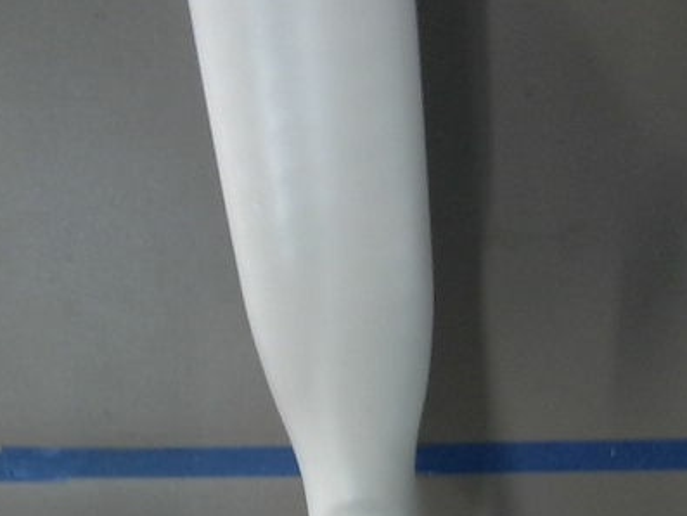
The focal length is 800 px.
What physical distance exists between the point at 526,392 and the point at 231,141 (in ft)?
0.381

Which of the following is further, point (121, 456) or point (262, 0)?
point (121, 456)

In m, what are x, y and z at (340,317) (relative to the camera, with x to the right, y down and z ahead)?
(-0.001, 0.012, 0.154)

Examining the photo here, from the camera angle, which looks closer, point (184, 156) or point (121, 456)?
point (184, 156)

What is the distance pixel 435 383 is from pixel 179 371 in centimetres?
7.0

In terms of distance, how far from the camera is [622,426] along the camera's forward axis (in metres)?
0.223

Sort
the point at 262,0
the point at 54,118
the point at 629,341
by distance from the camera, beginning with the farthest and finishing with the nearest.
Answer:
the point at 629,341, the point at 54,118, the point at 262,0

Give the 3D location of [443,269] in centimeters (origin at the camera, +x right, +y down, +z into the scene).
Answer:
(2.6, 0.3, 20.9)

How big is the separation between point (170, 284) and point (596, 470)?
12.9cm

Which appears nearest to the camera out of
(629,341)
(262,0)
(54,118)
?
(262,0)

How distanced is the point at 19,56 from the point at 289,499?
0.138 meters

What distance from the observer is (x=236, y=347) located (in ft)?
0.699

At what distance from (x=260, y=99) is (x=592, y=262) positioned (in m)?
0.107

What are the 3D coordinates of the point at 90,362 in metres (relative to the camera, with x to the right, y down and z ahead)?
(-0.069, 0.028, 0.214)

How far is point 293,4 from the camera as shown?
0.138 meters

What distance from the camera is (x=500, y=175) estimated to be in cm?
20.2

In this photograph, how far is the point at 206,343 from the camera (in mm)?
213

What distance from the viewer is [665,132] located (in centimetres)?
20.0

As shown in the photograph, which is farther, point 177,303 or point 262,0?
point 177,303

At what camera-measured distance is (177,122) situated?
0.196m

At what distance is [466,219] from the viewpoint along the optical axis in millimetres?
205

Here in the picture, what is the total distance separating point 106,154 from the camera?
0.649ft

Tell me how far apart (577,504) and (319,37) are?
158 millimetres
